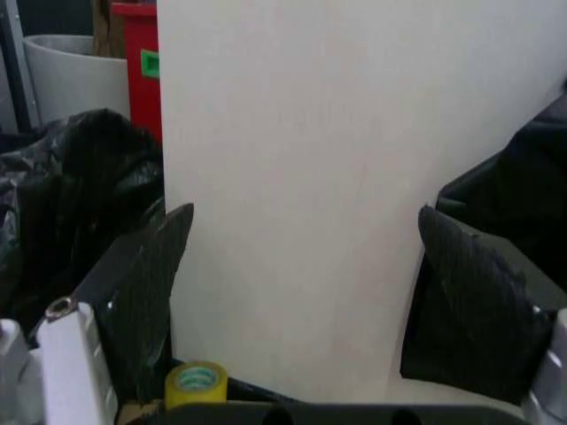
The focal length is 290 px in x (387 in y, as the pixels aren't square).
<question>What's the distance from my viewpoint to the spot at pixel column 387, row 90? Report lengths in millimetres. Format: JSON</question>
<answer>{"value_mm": 408}</answer>
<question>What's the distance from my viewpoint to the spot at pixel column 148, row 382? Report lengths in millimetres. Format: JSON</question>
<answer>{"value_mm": 586}</answer>
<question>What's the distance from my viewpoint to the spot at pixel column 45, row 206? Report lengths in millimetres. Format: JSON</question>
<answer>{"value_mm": 397}</answer>
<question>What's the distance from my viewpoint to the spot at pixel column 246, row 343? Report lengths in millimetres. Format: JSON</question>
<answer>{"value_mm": 601}</answer>
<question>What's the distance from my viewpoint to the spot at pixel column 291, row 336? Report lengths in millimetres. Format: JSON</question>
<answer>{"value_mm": 570}</answer>
